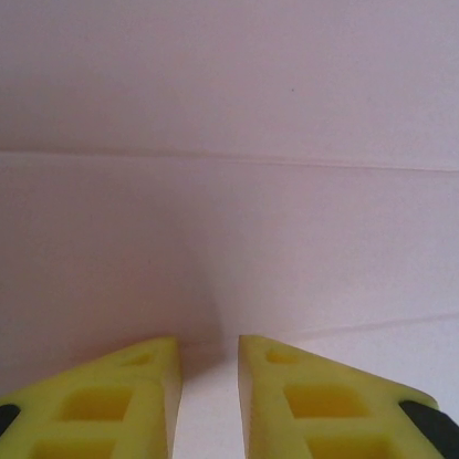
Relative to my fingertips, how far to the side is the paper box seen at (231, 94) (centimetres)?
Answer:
0.5 cm right.
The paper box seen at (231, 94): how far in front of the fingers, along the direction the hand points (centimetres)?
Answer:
1.8 cm.
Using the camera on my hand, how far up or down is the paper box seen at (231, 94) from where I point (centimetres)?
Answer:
5.2 cm up.
